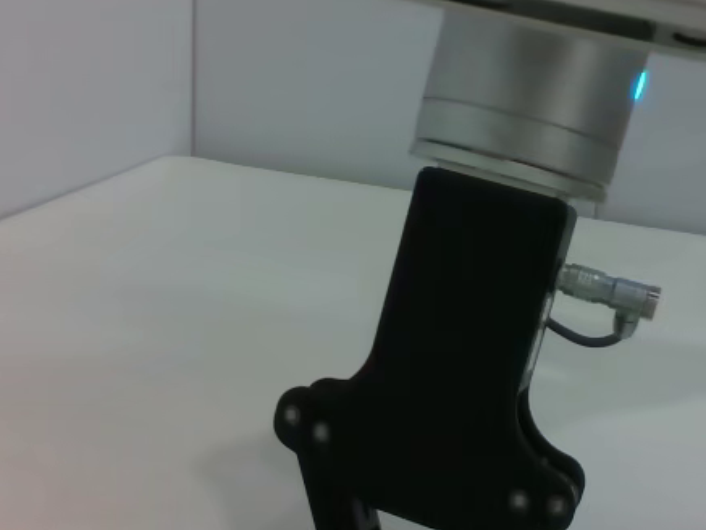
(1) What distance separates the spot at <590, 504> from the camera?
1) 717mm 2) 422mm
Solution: 2) 422mm
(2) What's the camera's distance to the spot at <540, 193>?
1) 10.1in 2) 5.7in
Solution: 1) 10.1in
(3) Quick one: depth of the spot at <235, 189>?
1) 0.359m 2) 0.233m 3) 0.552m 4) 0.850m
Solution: 4) 0.850m
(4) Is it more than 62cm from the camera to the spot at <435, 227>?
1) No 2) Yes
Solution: 1) No
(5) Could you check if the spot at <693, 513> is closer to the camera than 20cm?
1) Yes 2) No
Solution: 2) No
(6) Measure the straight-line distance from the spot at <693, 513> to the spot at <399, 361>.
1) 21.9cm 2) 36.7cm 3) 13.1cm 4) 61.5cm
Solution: 1) 21.9cm
